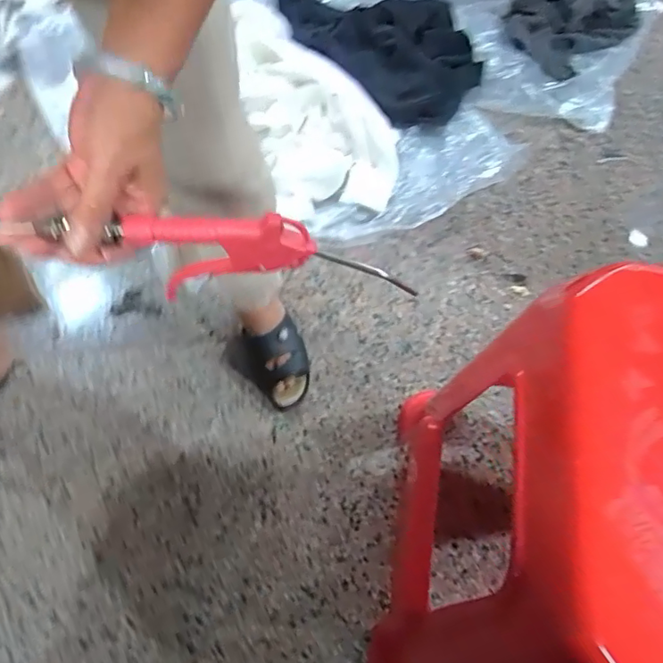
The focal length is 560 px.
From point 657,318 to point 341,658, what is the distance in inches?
23.18

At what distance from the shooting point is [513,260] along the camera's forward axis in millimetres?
1026

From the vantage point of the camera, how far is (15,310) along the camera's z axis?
77.5 centimetres

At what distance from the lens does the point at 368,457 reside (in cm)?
85.8

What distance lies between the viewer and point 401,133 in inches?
45.75

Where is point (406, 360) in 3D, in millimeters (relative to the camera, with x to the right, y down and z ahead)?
(124, 48, 936)

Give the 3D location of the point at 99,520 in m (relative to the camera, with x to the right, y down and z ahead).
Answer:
(-0.335, 0.272, 0.808)

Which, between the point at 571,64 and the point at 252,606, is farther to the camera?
the point at 571,64

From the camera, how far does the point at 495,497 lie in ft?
2.737

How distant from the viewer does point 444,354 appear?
0.933m

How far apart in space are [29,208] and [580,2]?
4.554 feet

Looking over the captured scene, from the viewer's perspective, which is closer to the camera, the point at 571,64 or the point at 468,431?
the point at 468,431

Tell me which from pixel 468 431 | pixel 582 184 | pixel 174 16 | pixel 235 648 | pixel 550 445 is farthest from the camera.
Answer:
pixel 582 184

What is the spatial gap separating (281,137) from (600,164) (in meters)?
0.661

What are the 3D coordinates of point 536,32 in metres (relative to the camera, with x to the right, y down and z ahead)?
(0.468, -0.683, 1.251)

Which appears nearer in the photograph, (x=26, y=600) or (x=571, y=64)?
(x=26, y=600)

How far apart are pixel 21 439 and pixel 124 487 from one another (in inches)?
7.43

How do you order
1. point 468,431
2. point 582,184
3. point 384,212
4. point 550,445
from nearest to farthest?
point 550,445 < point 468,431 < point 384,212 < point 582,184

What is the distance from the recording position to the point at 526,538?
0.409 metres

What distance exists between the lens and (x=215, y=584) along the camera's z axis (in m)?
0.779

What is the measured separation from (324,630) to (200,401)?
37.0cm

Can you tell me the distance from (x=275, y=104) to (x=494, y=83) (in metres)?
0.505

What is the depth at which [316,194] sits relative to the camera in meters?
1.070
